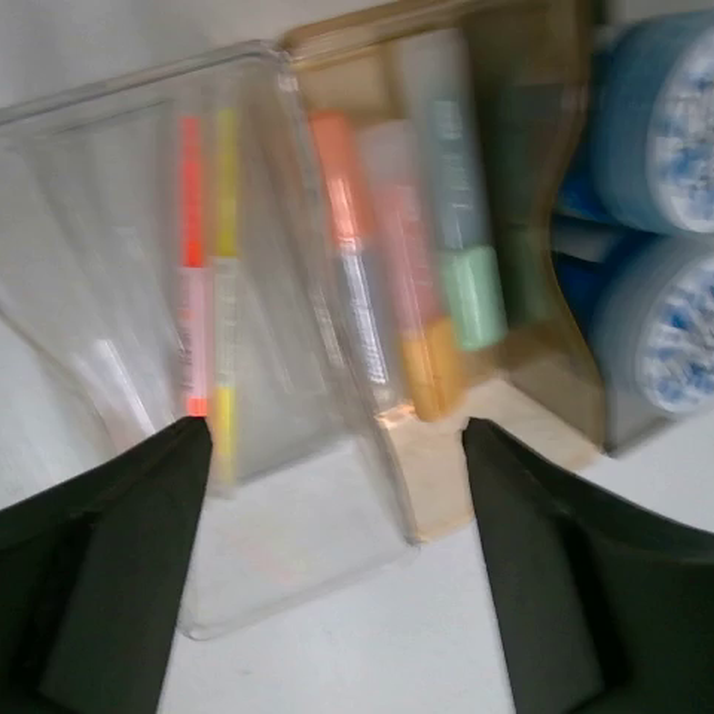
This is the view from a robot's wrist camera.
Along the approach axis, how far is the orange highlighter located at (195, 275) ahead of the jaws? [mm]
About 66 mm.
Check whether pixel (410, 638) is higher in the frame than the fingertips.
Nope.
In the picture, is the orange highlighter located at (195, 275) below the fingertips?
Nope.
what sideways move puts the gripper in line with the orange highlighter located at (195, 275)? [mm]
Left: 49 mm.
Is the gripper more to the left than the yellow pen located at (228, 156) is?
Nope.
